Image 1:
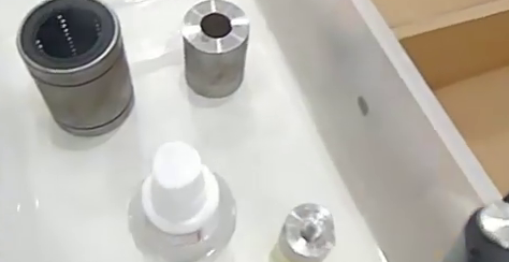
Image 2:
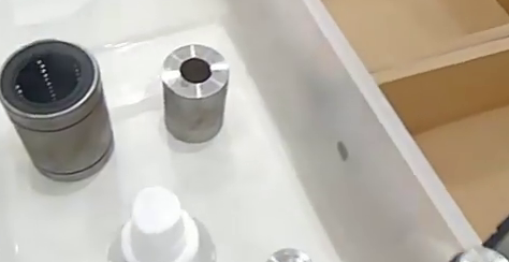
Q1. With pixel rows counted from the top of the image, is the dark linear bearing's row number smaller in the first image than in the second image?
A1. Yes.

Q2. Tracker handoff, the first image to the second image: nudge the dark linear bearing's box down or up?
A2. Down.

